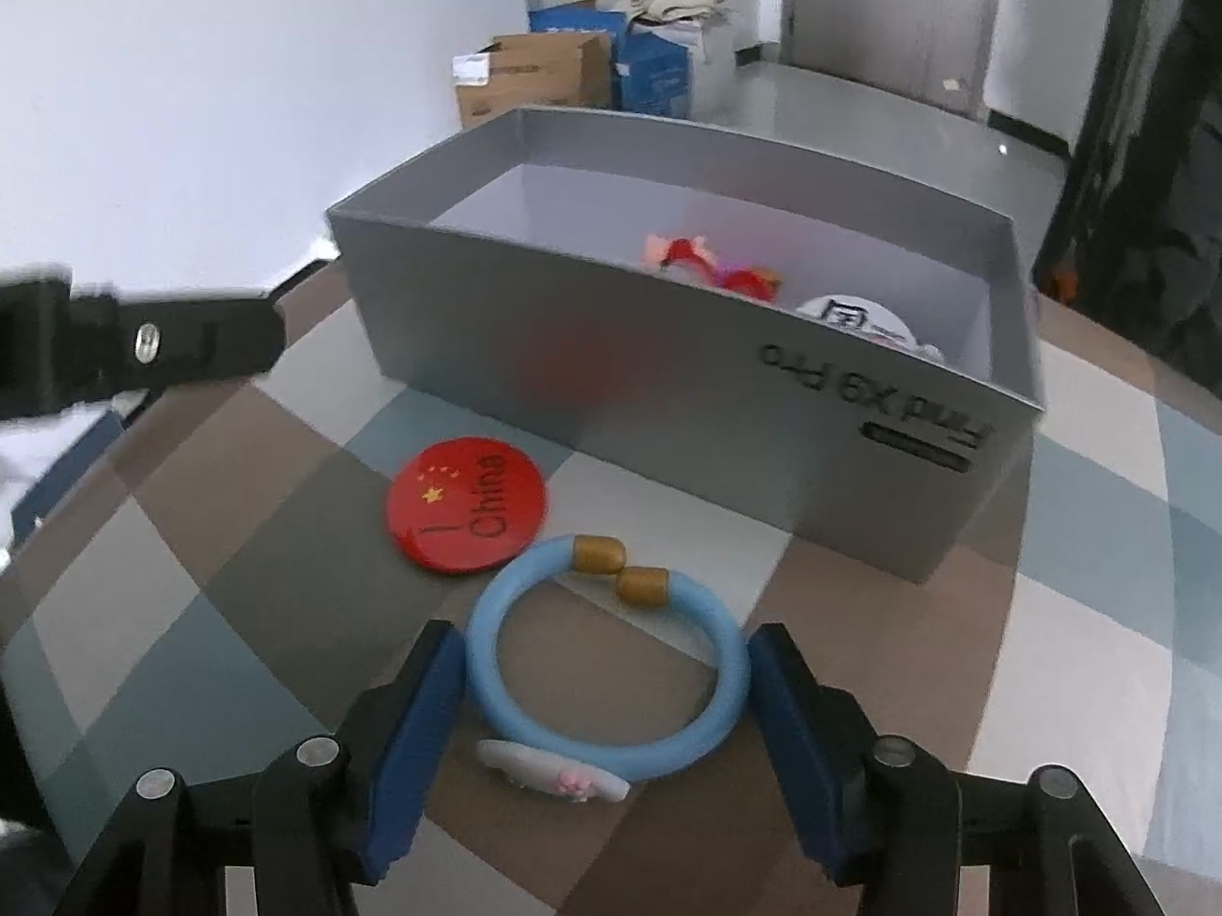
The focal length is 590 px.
When packing a bag, which of the grey box seen at (505, 292) or the red round disc is the less bulky item to fit in?
a. the red round disc
b. the grey box
a
After setting the jaws for the grey box seen at (505, 292) and then reaching for the red round disc, is the jaw gap too wide or too narrow?
a. too narrow
b. too wide
b
